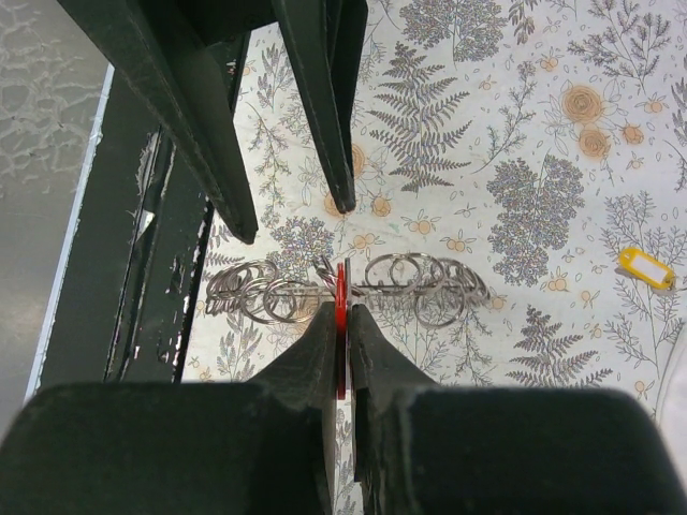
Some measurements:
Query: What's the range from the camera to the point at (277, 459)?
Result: about 4.0 centimeters
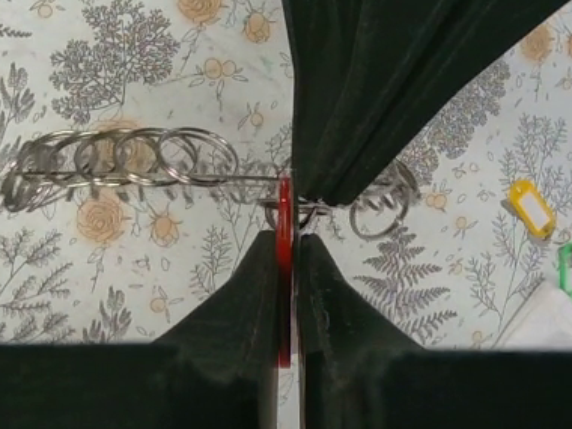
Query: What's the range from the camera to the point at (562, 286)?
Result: about 45.9 centimeters
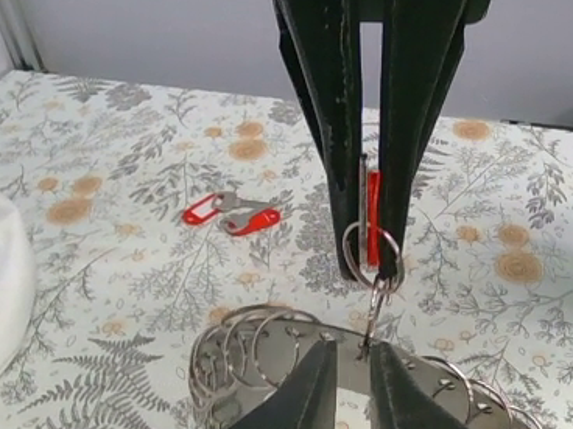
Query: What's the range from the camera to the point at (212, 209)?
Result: about 57.0 centimeters
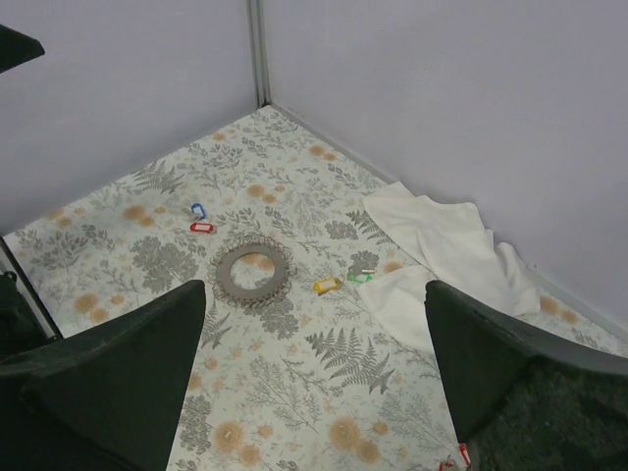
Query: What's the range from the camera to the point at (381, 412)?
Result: about 59.1 centimeters
